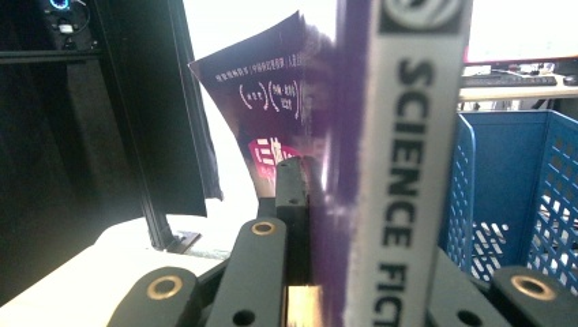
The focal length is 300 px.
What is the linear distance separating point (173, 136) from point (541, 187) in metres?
1.479

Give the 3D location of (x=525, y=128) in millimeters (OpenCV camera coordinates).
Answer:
(251, -38, 310)

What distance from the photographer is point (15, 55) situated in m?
1.051

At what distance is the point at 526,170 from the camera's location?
323mm

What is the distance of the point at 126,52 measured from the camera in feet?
4.512

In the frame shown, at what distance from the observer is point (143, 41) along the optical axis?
1357 mm

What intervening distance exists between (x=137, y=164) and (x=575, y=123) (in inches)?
63.61

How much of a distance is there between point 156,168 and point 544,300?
1.687 metres

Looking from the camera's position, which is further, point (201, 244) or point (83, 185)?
point (201, 244)

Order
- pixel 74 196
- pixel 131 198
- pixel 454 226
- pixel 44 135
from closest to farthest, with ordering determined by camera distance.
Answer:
1. pixel 454 226
2. pixel 44 135
3. pixel 74 196
4. pixel 131 198

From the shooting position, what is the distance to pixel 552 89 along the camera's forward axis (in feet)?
4.097

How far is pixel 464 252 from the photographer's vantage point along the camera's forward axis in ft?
0.929

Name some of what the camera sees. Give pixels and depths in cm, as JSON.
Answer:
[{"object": "crate", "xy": [511, 184], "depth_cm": 33.1}]

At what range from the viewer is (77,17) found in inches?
49.68

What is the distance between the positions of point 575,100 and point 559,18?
14.67 inches

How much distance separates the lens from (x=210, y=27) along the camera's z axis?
5.510ft

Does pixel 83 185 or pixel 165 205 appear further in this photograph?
pixel 165 205

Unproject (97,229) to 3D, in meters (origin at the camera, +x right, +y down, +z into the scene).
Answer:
(-0.949, 0.327, 1.466)
